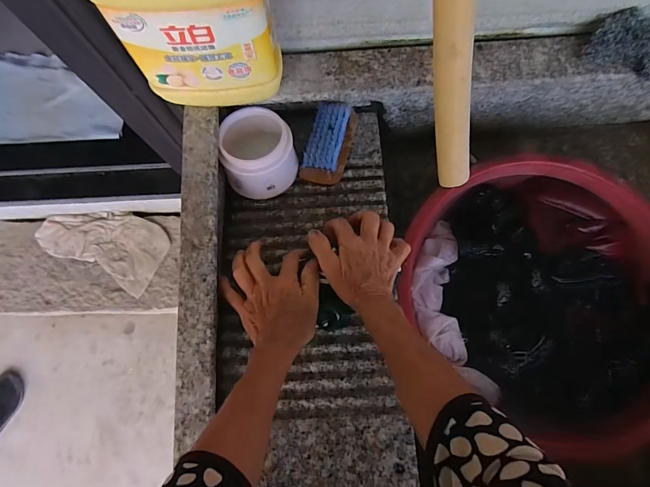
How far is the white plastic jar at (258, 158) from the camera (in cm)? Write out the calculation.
Edge pixels: (257, 106), (257, 200)
Actual span parallel to the image plane ≈ 12.2 cm
Span in the image = 200 - 106 = 94 px
Focal length ≈ 380 px
Distance from the camera = focal length × actual span / span in the image = 380 × 12.2 / 94 = 49.3 cm
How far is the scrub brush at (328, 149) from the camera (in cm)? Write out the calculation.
Edge pixels: (341, 102), (317, 184)
Actual span parallel to the image plane ≈ 11.8 cm
Span in the image = √((341 - 317)² + (184 - 102)²) = 85 px
Distance from the camera = focal length × actual span / span in the image = 380 × 11.8 / 85 = 52.8 cm
